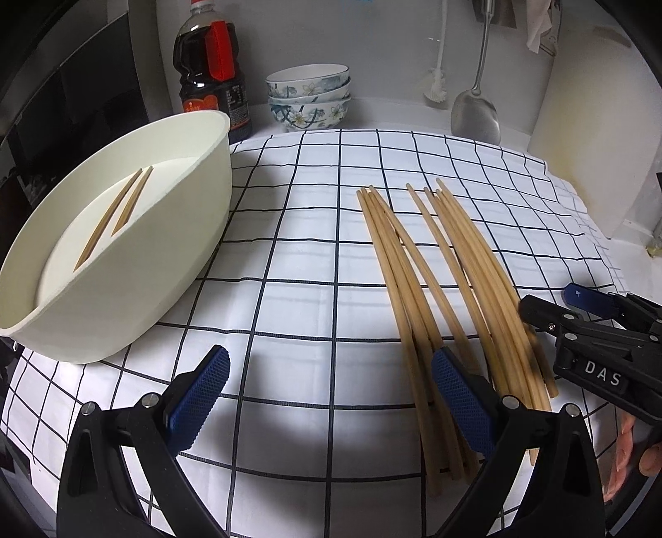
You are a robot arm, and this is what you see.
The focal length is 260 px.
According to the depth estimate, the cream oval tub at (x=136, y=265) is 9.6cm from the camera.
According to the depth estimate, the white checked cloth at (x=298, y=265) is 17.3cm from the camera.
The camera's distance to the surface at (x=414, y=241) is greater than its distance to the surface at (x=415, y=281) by 2.6cm.
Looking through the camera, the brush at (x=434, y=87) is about 30.8cm away.
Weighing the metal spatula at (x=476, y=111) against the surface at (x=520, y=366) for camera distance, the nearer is the surface at (x=520, y=366).
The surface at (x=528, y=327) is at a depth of 13.6cm.
